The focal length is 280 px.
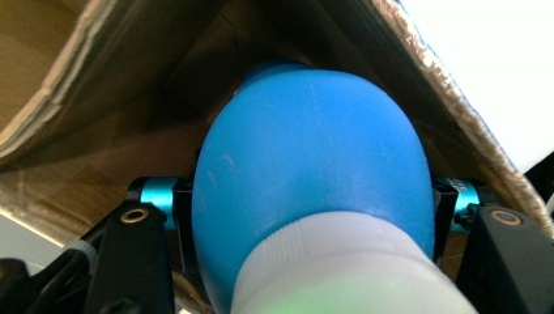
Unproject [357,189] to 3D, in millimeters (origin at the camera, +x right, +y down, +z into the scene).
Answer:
(19, 8, 68)

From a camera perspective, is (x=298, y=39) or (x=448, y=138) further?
(x=298, y=39)

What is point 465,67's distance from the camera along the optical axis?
0.763 feet

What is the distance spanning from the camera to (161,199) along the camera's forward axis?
0.267 ft

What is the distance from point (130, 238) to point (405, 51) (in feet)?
0.255

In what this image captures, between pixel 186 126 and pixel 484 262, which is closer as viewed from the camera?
pixel 484 262

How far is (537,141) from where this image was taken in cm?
26.2

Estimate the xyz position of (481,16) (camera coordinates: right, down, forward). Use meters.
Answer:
(0.159, -0.110, 0.219)

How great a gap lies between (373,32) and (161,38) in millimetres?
86

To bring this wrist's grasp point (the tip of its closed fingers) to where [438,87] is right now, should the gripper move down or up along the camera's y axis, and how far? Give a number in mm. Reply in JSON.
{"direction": "up", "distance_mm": 25}

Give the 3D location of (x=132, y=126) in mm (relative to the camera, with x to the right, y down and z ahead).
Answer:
(-69, -15, 136)

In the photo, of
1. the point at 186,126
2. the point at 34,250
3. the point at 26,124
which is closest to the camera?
the point at 26,124

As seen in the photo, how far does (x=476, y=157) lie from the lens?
0.083 meters

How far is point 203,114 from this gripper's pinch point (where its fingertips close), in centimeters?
14.0

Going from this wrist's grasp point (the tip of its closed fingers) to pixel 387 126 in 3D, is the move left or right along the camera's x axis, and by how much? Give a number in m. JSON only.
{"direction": "right", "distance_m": 0.018}

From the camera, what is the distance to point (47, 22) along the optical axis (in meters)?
0.151

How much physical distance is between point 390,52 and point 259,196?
2.01 inches

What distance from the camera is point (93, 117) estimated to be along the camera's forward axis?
0.352 ft

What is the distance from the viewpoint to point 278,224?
6.6 centimetres

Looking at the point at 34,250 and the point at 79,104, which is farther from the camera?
the point at 34,250

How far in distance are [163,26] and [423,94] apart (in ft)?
0.311

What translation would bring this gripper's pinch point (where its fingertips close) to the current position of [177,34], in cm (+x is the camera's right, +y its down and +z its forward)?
(-5.8, -6.7, 2.4)

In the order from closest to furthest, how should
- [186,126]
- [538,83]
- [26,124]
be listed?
[26,124] < [186,126] < [538,83]

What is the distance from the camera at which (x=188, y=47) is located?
0.644ft

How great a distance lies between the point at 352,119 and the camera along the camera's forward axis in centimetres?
7.0

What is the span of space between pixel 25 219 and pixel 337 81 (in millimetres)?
85

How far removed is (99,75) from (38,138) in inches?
0.93
